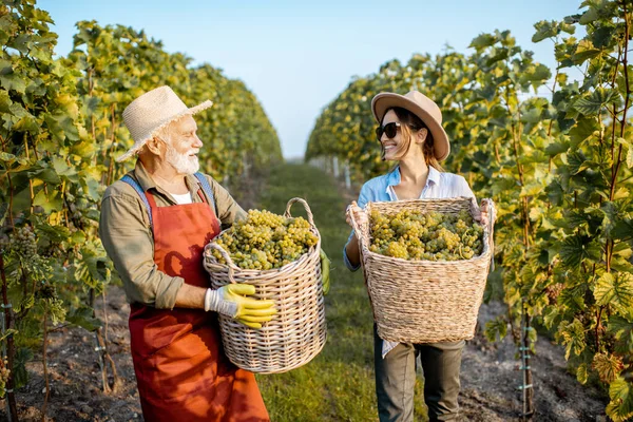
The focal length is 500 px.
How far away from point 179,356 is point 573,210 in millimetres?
2093

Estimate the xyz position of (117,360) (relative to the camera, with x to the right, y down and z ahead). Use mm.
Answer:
(-1661, 1247, 4164)

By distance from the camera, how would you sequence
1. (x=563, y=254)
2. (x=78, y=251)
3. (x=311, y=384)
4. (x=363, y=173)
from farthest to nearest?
(x=363, y=173)
(x=311, y=384)
(x=78, y=251)
(x=563, y=254)

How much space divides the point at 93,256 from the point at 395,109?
1.99 m

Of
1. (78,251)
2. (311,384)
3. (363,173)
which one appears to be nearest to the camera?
(78,251)

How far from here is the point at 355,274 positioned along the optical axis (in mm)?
6715

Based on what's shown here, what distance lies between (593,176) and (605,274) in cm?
49

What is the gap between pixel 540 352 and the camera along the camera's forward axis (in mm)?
4344

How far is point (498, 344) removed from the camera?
462 cm

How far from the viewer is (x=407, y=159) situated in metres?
2.69

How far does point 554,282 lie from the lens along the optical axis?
9.33 feet

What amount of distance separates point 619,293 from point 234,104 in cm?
1221

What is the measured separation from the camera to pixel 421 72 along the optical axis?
22.6ft

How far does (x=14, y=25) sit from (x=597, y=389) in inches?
173

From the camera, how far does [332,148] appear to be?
59.0ft

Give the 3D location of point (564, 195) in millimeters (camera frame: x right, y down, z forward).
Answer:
(1329, -82, 2666)

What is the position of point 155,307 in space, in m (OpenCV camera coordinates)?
(-0.67, 0.40, 2.08)

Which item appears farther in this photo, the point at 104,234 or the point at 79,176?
the point at 79,176

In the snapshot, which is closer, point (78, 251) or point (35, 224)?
point (35, 224)

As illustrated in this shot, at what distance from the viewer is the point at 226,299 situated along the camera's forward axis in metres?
1.92

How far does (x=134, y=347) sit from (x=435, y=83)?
4.43 meters

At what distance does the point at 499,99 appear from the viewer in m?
3.92
